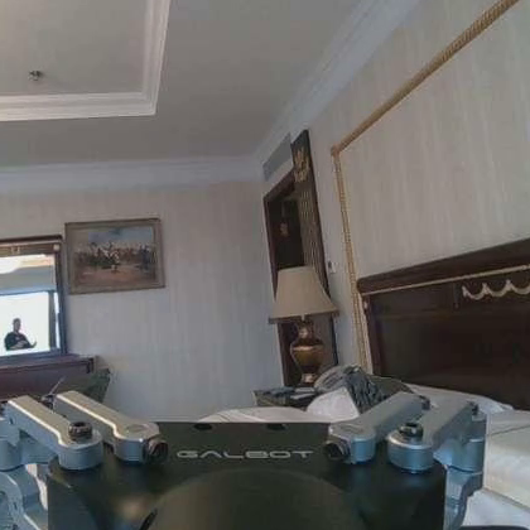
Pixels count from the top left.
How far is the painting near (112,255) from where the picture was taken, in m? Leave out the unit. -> 4.158
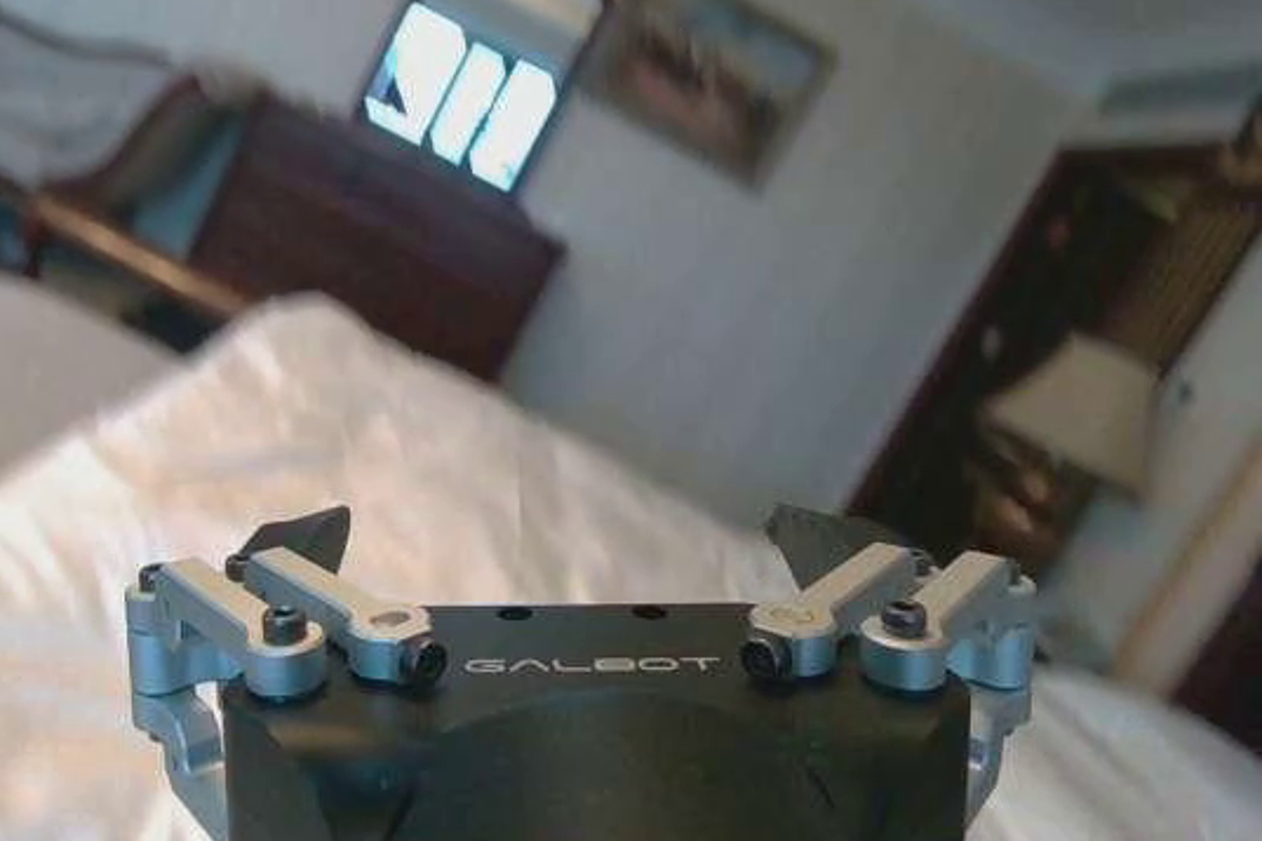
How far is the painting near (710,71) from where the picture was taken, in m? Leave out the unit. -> 3.503
